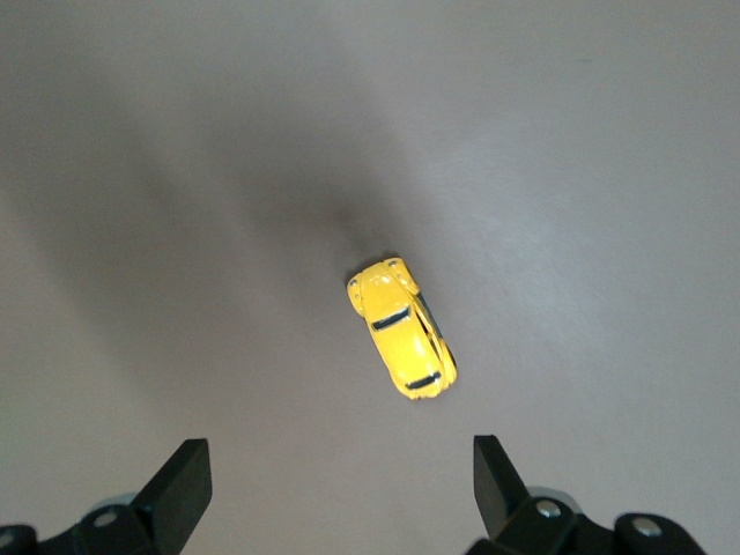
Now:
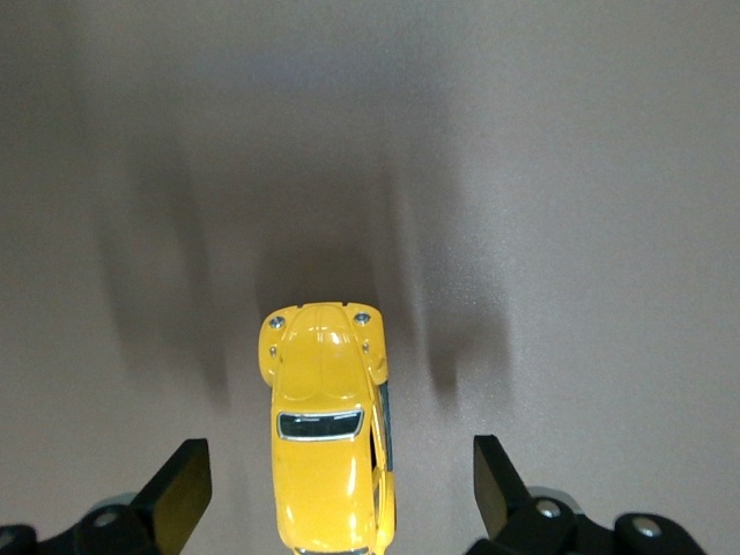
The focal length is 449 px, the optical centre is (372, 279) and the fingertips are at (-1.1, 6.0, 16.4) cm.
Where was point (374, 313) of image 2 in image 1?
[397, 259]
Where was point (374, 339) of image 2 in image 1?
[402, 271]
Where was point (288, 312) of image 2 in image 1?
[357, 277]
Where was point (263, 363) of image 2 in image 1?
[355, 305]
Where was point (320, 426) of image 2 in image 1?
[391, 320]
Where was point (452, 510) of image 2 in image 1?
[486, 351]
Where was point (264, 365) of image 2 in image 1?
[356, 306]
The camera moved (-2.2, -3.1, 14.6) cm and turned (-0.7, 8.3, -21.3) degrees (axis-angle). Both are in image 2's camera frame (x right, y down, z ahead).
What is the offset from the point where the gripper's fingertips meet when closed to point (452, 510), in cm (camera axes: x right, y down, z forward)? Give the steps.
Same point in image 1: (486, 351)
Lens distortion: small
Without the rotation = (486, 351) rotated by (0.7, -8.3, 21.3) degrees = (388, 368)
Disparity in y = 368 - 510 = -142 px
Pixels from centre = 368 - 279 = 89 px
Depth = (focal length · move down - pixels from centre · move ahead) / disparity = (449 · (-3.1) - 89 · 14.6) / (-142) = (-1391.9 - 1299.4) / (-142) = -2691.3 / (-142) = 19.0 cm
Right of the camera = (x - centre x) · depth / focal length = (452 - 372) · 19.0 / 449 = 3.4 cm
Down from the camera = (y - centre y) · depth / focal length = (510 - 279) · 19.0 / 449 = 9.8 cm
From the fingertips = (right, down, depth) - fingertips = (3.4, 9.8, 19.0) - (-1.1, 6.0, 16.4) = (4.5, 3.8, 2.6) cm
If I closed now, would that point be between the fingertips? no
